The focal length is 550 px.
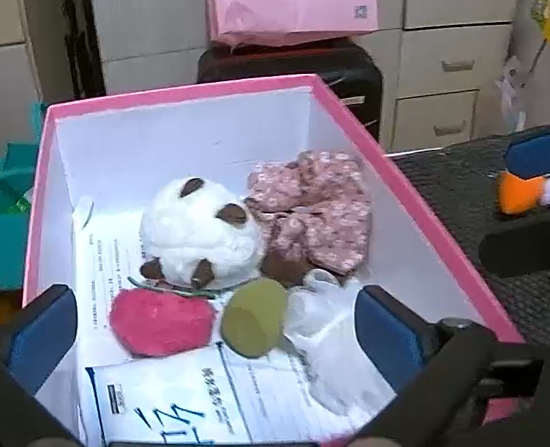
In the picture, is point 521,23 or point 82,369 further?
point 521,23

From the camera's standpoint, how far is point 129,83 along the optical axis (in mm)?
1108

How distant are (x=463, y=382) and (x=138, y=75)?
1.123 meters

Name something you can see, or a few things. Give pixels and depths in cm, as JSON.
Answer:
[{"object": "red strawberry plush", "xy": [160, 322], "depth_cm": 30.6}, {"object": "dark mat", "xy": [460, 189], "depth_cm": 47.9}, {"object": "pink box", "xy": [416, 204], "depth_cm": 28.5}, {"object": "white panda plush", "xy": [200, 233], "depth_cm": 34.0}, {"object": "pink floral scrunchie", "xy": [314, 208], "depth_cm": 37.0}]

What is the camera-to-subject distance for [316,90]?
15.82 inches

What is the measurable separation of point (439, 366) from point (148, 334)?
24.4cm

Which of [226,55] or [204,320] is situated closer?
[204,320]

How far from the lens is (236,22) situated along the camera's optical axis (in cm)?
94.2

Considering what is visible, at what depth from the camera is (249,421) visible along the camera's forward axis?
29.7 centimetres

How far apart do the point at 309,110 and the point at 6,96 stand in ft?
3.337

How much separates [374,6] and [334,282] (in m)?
0.789

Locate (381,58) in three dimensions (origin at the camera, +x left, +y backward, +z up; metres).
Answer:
(-0.258, -1.236, 0.382)

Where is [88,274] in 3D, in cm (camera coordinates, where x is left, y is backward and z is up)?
(13.4, -38.1, -3.9)

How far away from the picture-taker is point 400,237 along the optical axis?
1.019 feet

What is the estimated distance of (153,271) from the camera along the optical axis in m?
0.348

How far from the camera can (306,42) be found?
1.015m

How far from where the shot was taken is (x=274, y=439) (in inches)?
11.38

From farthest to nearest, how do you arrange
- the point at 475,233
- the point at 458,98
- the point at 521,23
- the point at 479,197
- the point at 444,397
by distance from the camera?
the point at 458,98 > the point at 521,23 > the point at 479,197 > the point at 475,233 > the point at 444,397
